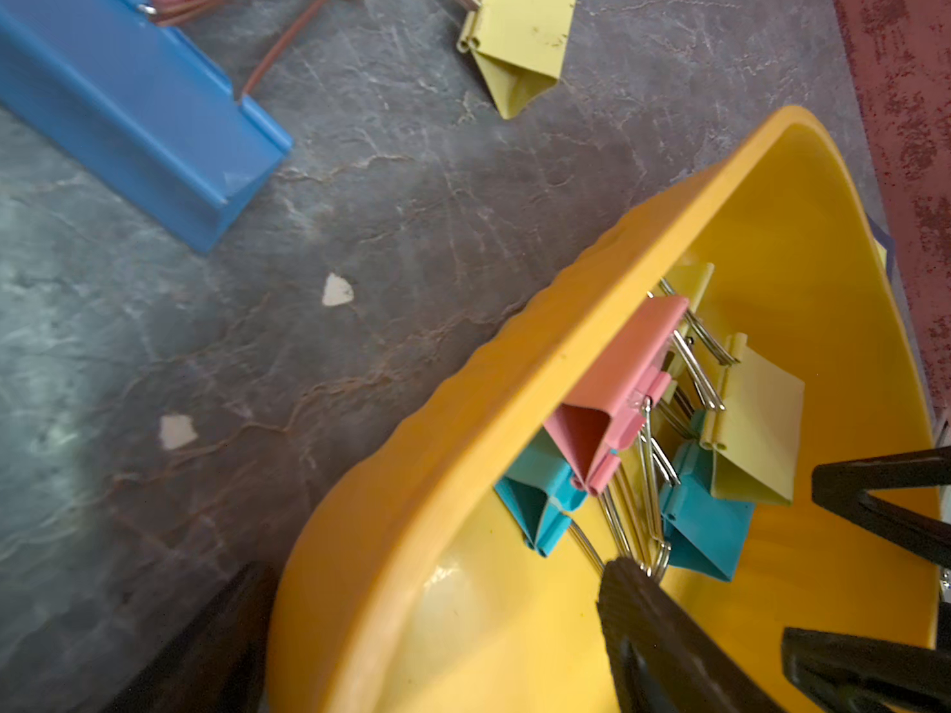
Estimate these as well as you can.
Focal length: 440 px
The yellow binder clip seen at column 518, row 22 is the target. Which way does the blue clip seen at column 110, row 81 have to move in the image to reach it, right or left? Right
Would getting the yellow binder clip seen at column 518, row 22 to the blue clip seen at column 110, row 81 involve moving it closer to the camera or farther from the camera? Closer
